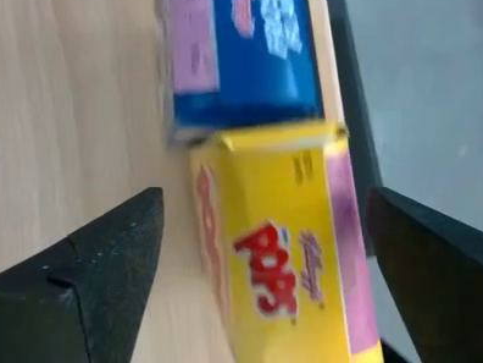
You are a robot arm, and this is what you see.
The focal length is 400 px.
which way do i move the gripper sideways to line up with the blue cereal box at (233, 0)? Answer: left
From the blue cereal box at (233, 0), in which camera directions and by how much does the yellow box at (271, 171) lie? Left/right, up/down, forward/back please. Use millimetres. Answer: right by 10 mm; down by 46 mm; back by 3 mm
